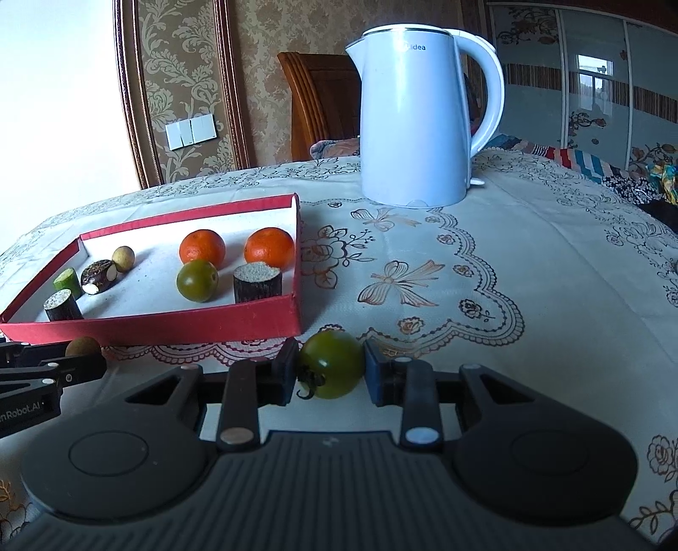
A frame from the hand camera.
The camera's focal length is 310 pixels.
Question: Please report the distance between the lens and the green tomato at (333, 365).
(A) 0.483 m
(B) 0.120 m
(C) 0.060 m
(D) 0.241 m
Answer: (B) 0.120 m

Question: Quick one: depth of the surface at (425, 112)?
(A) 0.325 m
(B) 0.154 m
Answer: (A) 0.325 m

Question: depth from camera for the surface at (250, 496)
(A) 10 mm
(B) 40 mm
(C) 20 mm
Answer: (B) 40 mm

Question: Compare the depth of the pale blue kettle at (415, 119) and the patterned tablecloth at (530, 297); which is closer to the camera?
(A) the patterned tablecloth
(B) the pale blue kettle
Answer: (A) the patterned tablecloth

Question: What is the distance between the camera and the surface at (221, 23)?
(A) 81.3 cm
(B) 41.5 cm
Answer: (A) 81.3 cm

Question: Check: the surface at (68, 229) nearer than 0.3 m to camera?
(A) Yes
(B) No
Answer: (B) No

